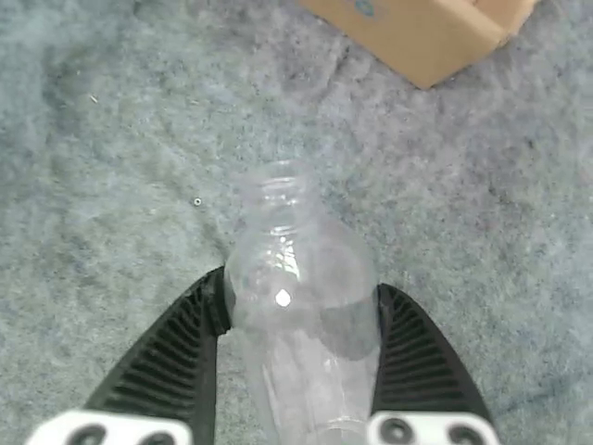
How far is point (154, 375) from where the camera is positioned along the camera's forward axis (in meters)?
0.088

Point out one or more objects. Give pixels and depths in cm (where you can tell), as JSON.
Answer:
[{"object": "cardboard box", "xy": [422, 37], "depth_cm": 14.0}, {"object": "clear bottle", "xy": [298, 306]}]

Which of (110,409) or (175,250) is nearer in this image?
(110,409)

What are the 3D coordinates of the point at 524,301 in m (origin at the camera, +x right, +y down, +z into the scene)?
(0.099, 0.035, 0.189)

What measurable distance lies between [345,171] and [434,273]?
6.0 centimetres

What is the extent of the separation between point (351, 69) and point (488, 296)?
115 millimetres

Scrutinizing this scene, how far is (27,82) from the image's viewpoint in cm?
15.8

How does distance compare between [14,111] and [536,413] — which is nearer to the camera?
[14,111]

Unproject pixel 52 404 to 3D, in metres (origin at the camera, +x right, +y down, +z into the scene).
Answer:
(-0.098, 0.070, 0.161)

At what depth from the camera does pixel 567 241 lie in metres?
0.190

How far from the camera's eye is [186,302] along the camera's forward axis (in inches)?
4.50

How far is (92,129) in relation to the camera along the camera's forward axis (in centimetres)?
16.1

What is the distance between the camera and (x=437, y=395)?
0.276ft

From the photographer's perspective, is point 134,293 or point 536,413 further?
point 536,413

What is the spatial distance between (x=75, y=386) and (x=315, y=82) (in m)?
0.153

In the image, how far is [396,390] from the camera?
87mm

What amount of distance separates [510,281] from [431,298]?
0.038 m

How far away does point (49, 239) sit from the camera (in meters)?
0.160
